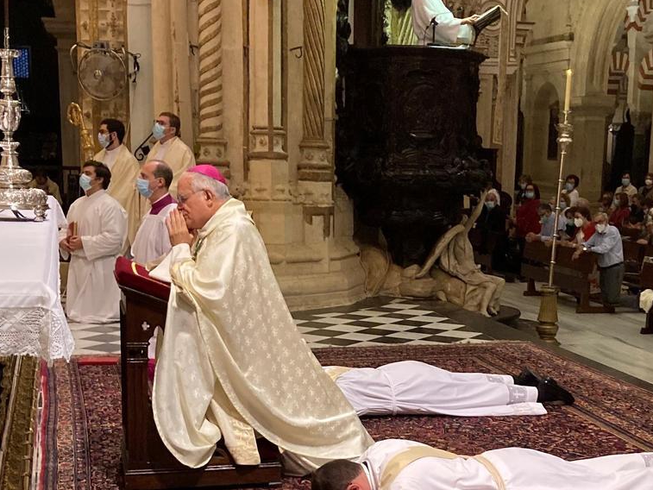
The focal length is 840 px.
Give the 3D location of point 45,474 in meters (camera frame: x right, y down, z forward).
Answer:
(-1.32, 1.08, 4.03)

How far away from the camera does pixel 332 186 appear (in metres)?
8.88

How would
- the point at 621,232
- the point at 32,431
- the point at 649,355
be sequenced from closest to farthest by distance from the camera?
the point at 32,431, the point at 649,355, the point at 621,232

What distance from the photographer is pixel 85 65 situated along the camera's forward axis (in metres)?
9.40

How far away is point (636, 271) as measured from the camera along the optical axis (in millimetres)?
11303

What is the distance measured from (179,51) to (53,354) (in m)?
6.78

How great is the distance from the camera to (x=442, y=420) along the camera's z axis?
4828 millimetres

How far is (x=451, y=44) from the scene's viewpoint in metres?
8.90

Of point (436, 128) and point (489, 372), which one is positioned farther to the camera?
point (436, 128)

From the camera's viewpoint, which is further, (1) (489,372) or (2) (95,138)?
(2) (95,138)

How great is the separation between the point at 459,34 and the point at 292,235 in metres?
2.78

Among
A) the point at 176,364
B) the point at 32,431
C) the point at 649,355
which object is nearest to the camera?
the point at 32,431

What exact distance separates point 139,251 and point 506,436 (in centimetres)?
362

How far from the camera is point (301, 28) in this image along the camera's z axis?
8.54 meters

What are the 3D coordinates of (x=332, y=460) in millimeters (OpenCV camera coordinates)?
(28, 953, 3694)

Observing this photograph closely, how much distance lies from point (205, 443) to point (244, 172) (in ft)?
16.7

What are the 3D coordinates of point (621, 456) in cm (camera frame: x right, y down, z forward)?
(127, 91, 352)

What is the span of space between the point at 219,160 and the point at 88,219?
1526 millimetres

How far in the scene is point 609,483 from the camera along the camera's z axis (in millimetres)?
3374

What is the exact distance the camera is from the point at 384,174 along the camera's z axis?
28.6 ft

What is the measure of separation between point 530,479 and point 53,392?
328 centimetres

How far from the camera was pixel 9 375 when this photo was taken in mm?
2933

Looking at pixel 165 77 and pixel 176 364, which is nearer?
pixel 176 364
